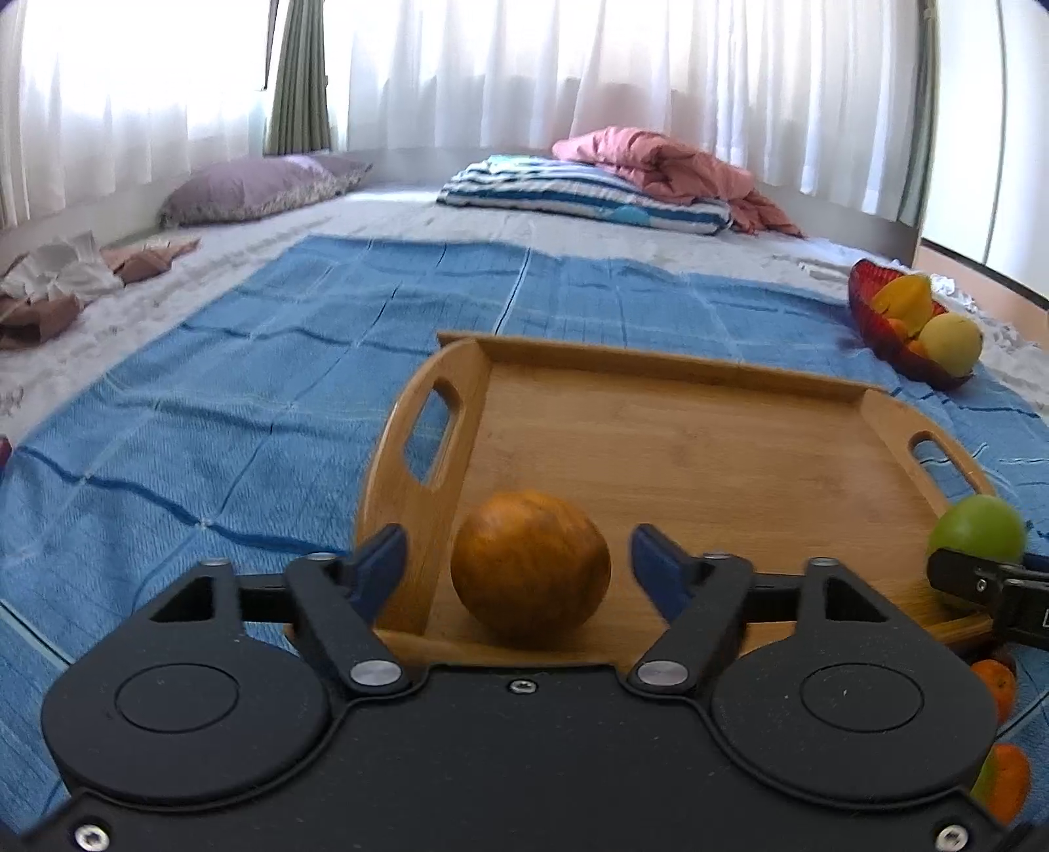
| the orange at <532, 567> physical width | 50 mm |
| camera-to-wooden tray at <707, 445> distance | 278 mm |
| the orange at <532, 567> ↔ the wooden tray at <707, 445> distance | 176 mm |
